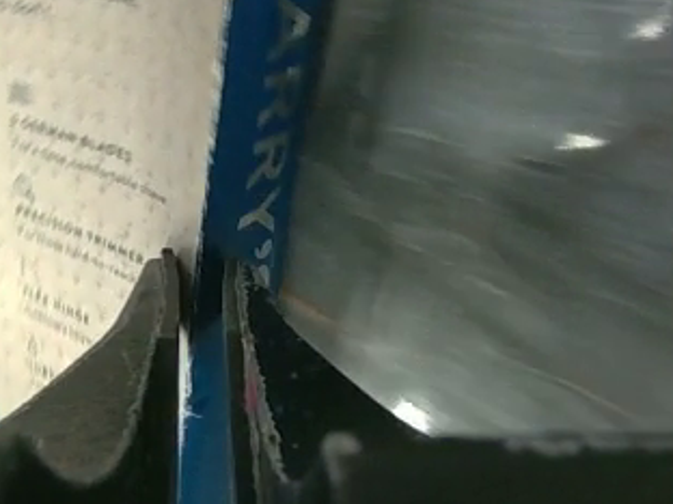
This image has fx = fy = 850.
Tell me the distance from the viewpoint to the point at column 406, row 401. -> 163 mm
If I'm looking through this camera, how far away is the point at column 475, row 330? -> 150 mm
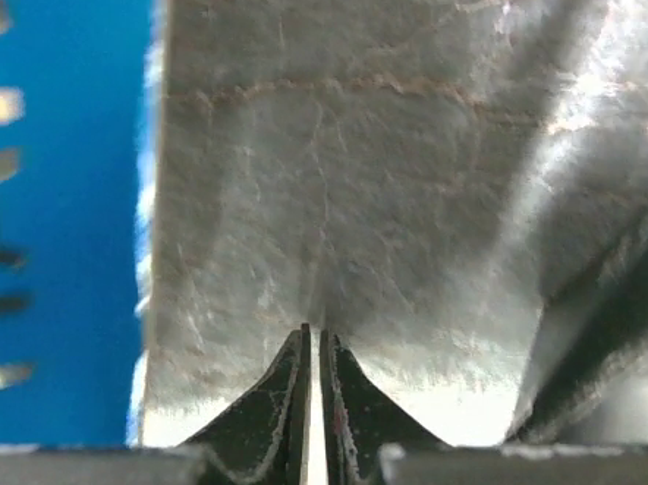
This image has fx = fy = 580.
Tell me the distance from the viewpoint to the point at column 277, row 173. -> 144 mm
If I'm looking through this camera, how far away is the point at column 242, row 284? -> 162 mm
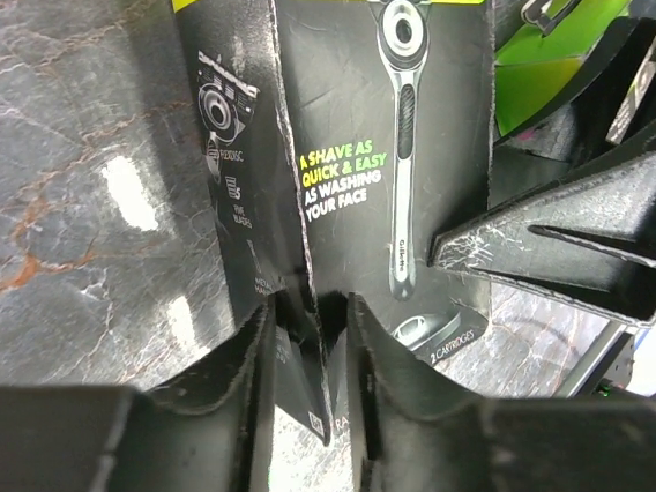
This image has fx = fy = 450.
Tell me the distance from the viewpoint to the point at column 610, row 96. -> 197 mm
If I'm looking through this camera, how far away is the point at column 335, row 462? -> 231 mm
